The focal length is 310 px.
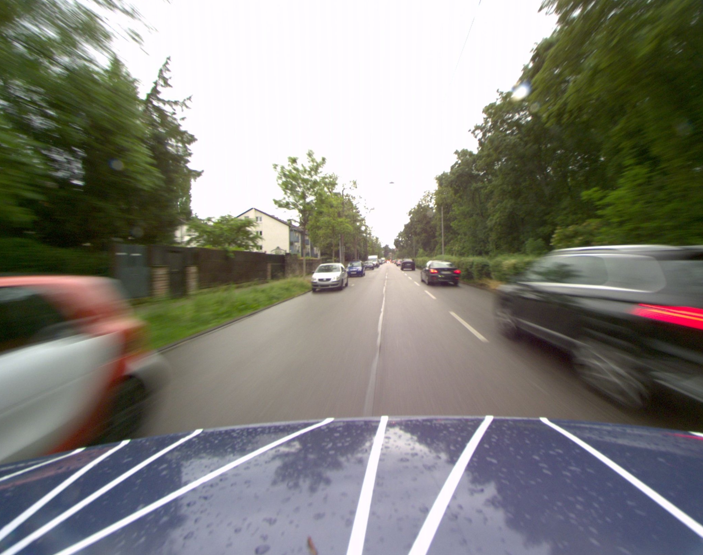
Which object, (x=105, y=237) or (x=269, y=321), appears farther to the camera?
(x=105, y=237)

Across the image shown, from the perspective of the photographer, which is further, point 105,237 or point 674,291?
point 105,237

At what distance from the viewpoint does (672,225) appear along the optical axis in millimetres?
11669

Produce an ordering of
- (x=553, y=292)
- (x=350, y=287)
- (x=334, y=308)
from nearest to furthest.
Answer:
1. (x=553, y=292)
2. (x=334, y=308)
3. (x=350, y=287)

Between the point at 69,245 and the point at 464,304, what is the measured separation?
577 inches

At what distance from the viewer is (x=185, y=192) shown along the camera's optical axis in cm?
2433

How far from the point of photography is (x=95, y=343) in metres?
2.81

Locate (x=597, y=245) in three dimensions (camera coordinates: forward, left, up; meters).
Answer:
(16.69, -14.54, 1.84)

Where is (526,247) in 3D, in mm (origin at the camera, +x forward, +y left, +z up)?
(27896, -16833, 2861)

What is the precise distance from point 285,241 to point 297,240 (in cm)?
237

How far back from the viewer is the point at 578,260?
1574 cm

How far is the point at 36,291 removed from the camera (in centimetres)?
861

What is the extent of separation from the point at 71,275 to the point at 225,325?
4.66 metres

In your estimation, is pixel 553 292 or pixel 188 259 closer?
pixel 553 292

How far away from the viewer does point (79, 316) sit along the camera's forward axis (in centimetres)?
277

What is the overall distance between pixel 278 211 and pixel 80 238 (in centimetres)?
965

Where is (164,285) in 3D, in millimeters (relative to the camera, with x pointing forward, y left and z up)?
(12643, 6960, -262)

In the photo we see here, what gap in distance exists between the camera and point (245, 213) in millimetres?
61970

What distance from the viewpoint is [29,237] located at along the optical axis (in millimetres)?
11268

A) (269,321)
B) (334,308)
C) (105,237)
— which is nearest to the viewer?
(269,321)

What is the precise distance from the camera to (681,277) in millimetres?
2288

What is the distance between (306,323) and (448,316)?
3.89m

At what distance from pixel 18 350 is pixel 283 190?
760 inches
